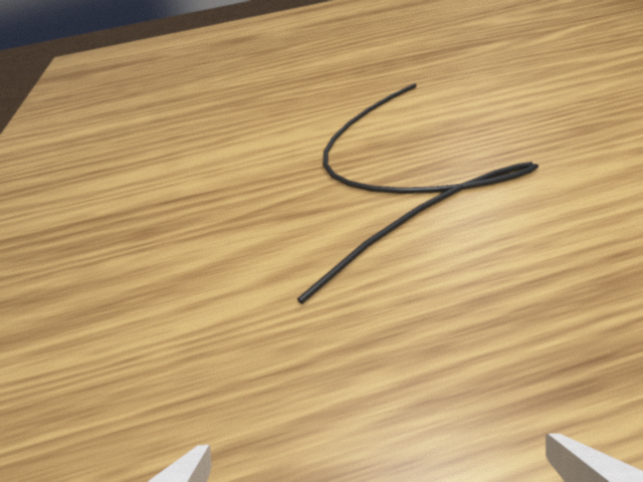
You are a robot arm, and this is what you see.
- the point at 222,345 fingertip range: 13 centimeters
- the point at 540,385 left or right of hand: right
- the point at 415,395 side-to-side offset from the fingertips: right: 3 centimeters
